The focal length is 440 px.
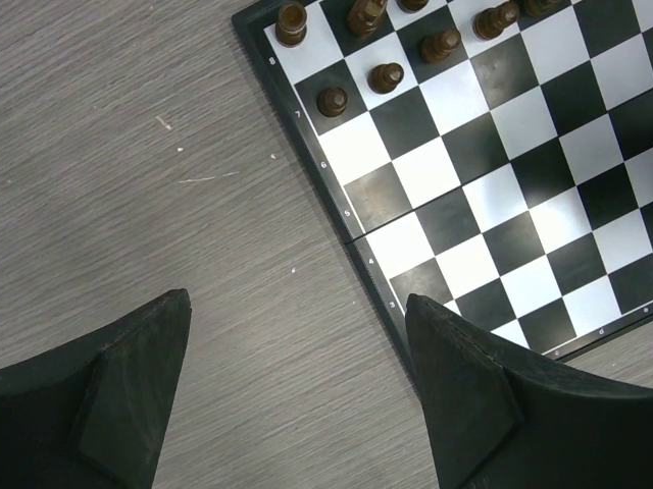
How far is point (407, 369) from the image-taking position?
29.5 centimetres

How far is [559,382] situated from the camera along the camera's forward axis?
2.92 inches

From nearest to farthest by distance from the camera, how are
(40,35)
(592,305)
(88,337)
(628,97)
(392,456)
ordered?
(88,337)
(40,35)
(628,97)
(592,305)
(392,456)

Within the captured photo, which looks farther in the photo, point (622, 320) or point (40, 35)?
point (622, 320)

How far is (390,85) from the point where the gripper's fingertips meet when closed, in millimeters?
138

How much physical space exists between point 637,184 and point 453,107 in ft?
0.41

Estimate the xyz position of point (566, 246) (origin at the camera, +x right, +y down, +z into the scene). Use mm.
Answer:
(149, 1, 281)

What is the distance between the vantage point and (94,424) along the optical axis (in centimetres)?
8.0

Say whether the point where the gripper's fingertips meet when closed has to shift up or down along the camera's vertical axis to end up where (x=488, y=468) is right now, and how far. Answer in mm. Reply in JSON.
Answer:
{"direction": "down", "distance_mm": 24}

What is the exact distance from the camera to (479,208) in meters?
0.27

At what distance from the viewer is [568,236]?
11.02 inches

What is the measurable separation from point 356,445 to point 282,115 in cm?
23.3

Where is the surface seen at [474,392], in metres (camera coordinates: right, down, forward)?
(0.030, 0.030, 0.091)

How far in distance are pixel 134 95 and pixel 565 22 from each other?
24.9cm

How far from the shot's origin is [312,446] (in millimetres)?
314

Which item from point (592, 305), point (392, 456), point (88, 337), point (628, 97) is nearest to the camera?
point (88, 337)

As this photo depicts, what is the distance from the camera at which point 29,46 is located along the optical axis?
0.787 feet

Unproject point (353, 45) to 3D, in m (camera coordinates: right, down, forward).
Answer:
(0.015, -0.110, 0.243)

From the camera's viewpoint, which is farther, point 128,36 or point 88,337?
point 128,36

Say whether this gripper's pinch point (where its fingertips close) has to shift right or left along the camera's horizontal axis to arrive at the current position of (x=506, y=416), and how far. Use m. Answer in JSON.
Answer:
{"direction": "right", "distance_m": 0.042}

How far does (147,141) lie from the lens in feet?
0.84

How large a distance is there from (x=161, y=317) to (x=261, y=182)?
0.16m

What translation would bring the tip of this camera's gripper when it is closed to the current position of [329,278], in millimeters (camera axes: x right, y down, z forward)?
(12, 3, 139)

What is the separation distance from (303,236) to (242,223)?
39 mm

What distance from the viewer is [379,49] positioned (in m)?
0.24

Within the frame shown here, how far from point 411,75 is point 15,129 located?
0.23 m

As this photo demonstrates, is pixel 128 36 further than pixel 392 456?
No
